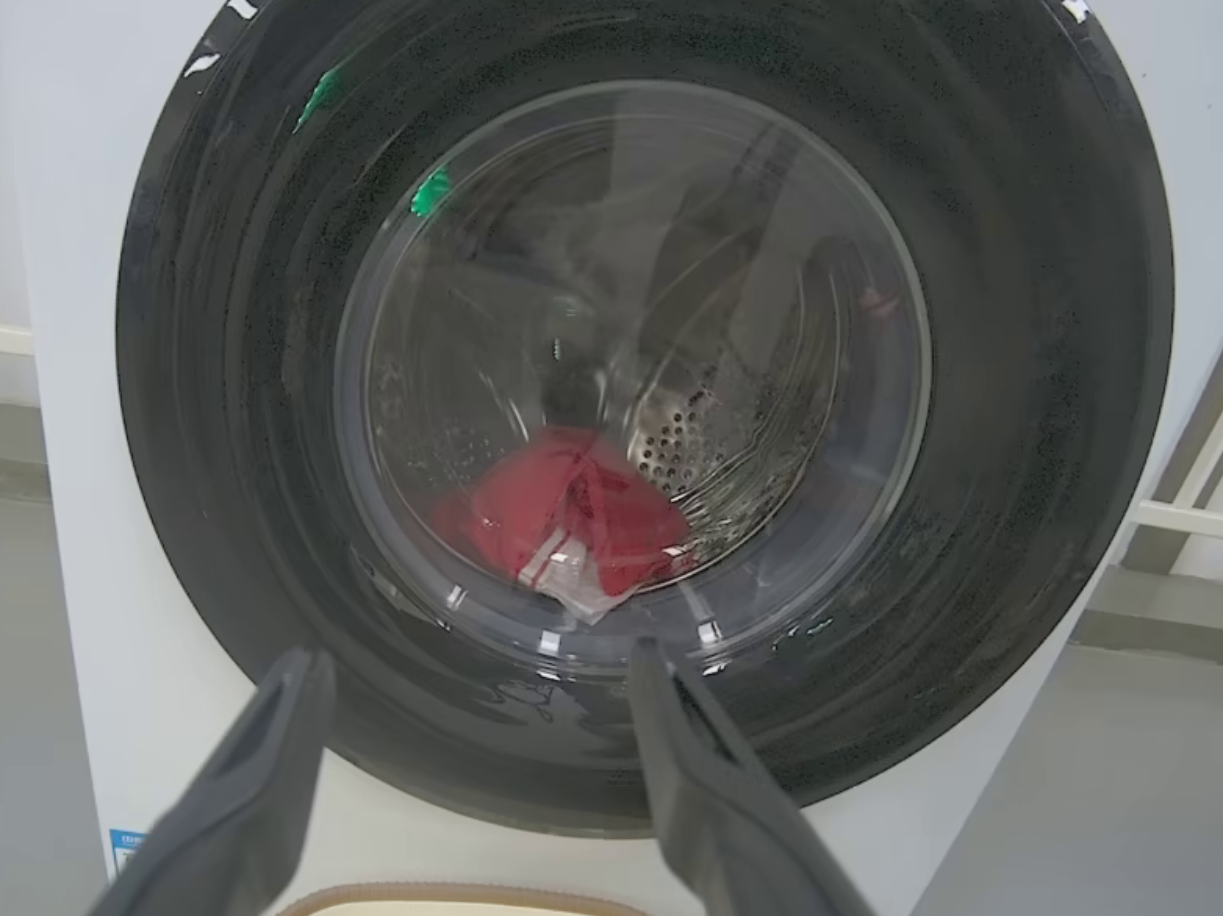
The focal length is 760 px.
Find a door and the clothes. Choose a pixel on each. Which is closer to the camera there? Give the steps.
Door: pixel (222, 379), depth ~ 34.7 cm
Clothes: pixel (566, 524), depth ~ 49.3 cm
Comparison: 34.7 < 49.3
Closer: door
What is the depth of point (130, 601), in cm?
41.7
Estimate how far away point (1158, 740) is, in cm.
99.3
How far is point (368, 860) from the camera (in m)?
0.502
